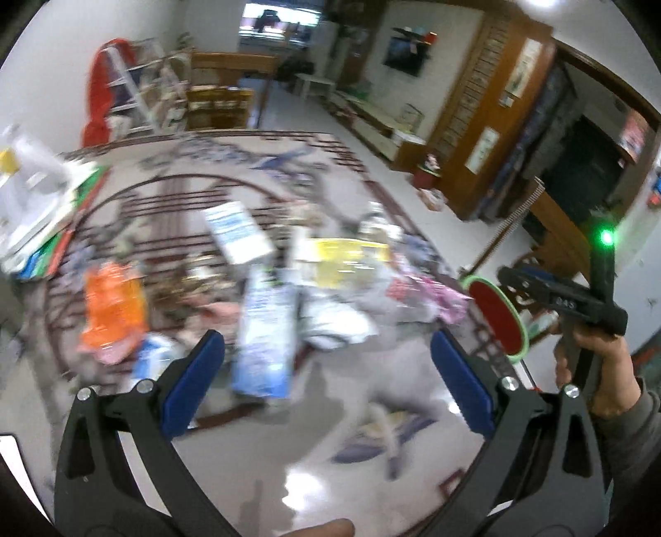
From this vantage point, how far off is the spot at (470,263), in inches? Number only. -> 72.9
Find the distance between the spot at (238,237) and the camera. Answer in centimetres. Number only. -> 29.9
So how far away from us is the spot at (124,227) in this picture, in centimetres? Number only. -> 29.7
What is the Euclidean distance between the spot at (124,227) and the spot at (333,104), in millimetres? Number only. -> 3896
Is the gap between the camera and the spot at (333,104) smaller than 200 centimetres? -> No
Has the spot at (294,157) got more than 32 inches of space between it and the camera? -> No
